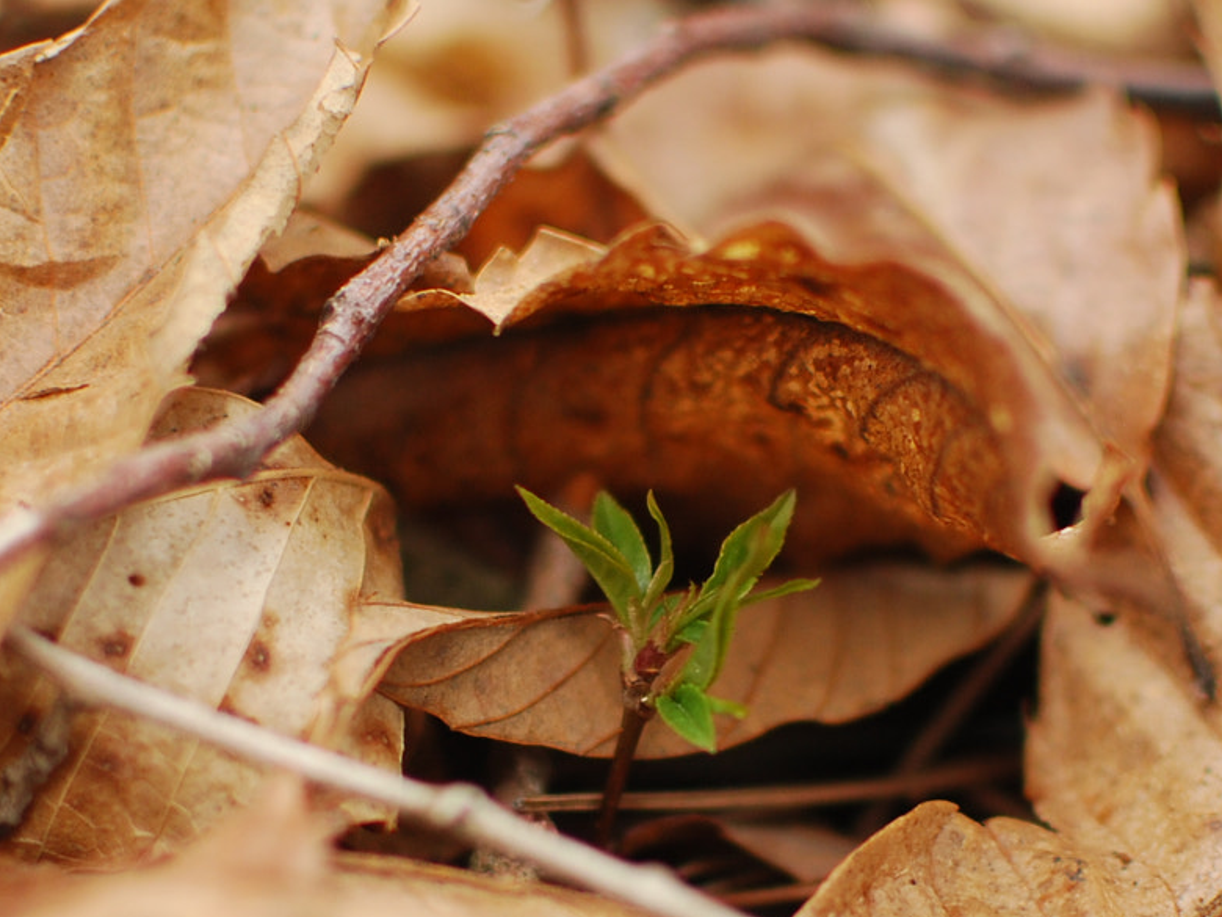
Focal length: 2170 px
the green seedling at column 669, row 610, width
0.7 inches

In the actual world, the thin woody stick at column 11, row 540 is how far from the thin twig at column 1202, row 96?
5.1 inches

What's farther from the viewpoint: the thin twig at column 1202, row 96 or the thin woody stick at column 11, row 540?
the thin twig

